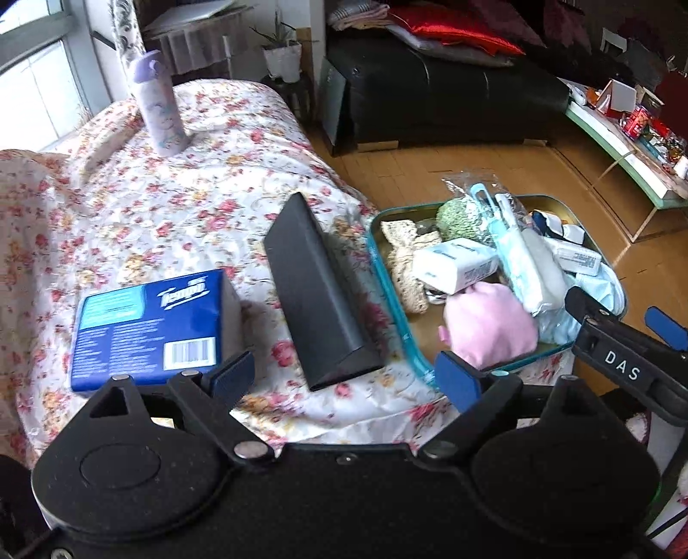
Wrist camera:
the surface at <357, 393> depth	0.239 meters.
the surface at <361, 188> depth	0.957 meters.
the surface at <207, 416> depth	0.068 meters.
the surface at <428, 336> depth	0.278 meters.
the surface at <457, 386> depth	0.111 meters.
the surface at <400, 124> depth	0.977 meters.
